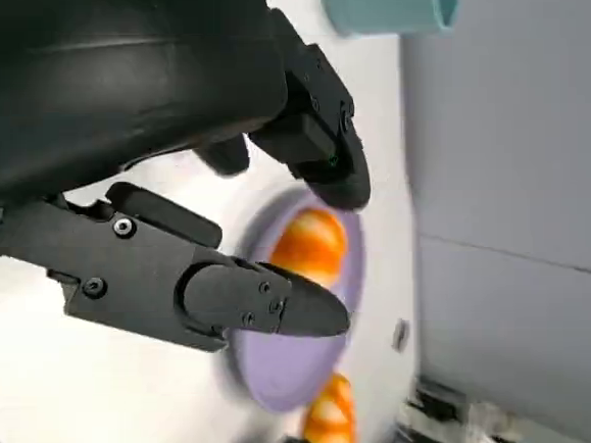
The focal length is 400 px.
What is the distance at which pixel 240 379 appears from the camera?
340mm

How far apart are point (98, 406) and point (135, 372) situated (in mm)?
27

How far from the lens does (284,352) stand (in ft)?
1.26

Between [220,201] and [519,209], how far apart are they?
45.2 centimetres

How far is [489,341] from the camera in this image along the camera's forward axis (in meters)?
0.72

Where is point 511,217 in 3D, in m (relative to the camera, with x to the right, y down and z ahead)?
(0.305, -0.005, 0.566)

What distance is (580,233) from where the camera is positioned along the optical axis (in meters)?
0.53

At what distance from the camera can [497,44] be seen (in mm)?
454

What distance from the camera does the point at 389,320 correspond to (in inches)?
26.18

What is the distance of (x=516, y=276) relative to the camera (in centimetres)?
61.7

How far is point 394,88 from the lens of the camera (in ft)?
1.69

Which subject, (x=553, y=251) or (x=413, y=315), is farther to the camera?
(x=413, y=315)

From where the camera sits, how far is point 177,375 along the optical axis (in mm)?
276

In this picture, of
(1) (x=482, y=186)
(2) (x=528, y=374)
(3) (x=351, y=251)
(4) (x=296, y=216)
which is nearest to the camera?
(4) (x=296, y=216)

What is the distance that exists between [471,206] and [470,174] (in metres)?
0.06

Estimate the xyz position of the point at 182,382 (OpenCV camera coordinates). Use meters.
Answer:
(-0.079, 0.113, 0.282)

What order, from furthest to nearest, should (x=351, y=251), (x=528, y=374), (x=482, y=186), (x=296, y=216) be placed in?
1. (x=528, y=374)
2. (x=482, y=186)
3. (x=351, y=251)
4. (x=296, y=216)

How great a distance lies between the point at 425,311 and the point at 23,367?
2.275ft

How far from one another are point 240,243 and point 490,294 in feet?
1.70

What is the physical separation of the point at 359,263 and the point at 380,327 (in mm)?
222

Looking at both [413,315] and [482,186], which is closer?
[482,186]

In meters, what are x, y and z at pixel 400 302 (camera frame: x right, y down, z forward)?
(0.181, 0.141, 0.698)
